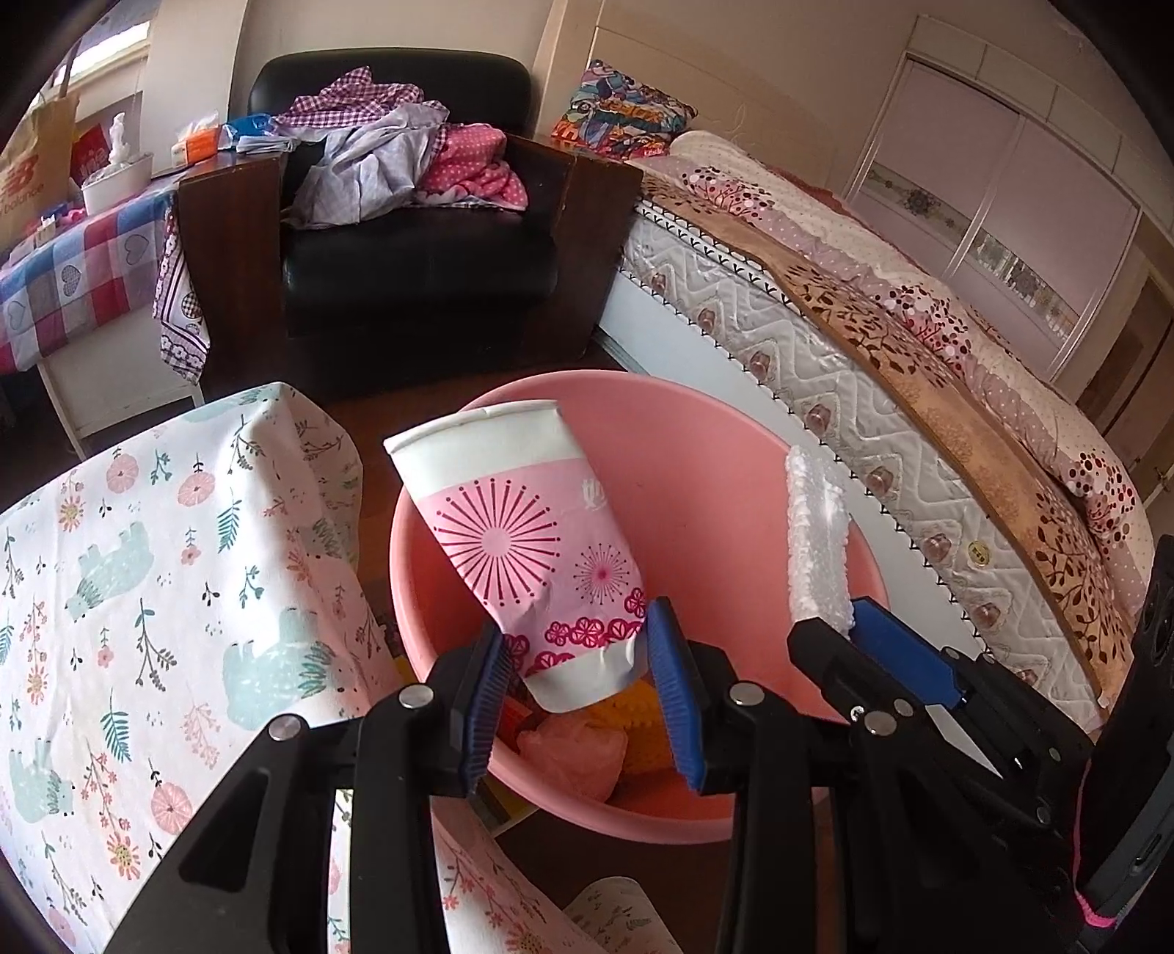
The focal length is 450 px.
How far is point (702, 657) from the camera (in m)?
0.09
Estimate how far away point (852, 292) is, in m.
0.74
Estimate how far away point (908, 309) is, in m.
0.70
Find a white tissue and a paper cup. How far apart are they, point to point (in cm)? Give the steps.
White tissue: at (817, 511), depth ≈ 17.3 cm
Paper cup: at (503, 485), depth ≈ 11.5 cm
Difference across the image ≈ 11.9 cm
Depth difference = 17.3 − 11.5 = 5.8 cm
Distance = √(difference across the image² + depth difference²) = √(11.9² + 5.8²) = 13.2 cm
